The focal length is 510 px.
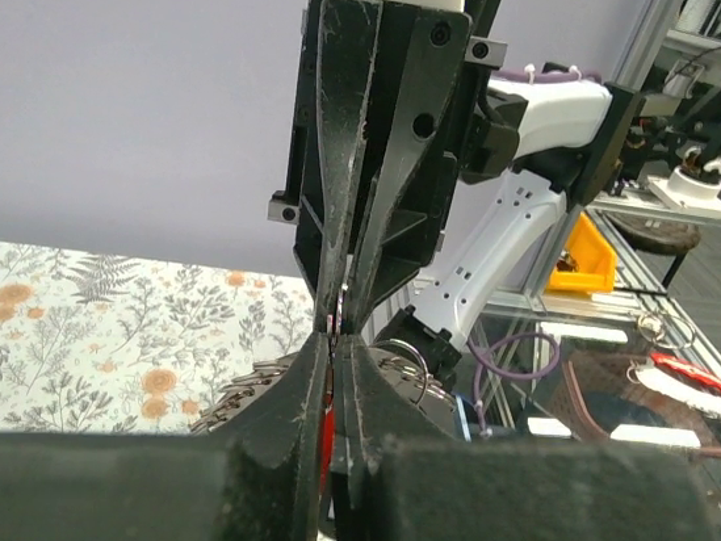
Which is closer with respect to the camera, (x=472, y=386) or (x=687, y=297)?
(x=472, y=386)

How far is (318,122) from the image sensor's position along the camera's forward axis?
0.596 ft

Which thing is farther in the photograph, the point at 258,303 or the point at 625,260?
the point at 625,260

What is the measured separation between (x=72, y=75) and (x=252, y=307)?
1.323ft

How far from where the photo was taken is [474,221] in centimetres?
83.6

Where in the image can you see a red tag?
(328,427)

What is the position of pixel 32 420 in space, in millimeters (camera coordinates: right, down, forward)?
(-352, 161, 525)

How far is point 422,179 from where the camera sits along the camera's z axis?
0.686ft

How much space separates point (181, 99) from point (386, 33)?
0.599 meters

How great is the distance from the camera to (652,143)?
1.263m

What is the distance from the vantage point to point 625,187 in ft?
4.532

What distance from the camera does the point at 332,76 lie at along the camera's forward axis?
0.182 m

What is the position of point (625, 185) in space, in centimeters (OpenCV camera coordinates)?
(70.8, -22.6, 138.6)

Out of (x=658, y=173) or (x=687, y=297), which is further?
(x=687, y=297)

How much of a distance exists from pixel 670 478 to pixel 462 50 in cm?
17.5

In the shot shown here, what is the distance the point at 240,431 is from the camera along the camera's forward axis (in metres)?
0.076

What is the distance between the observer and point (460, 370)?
2.316 feet

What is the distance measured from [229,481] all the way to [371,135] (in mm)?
164
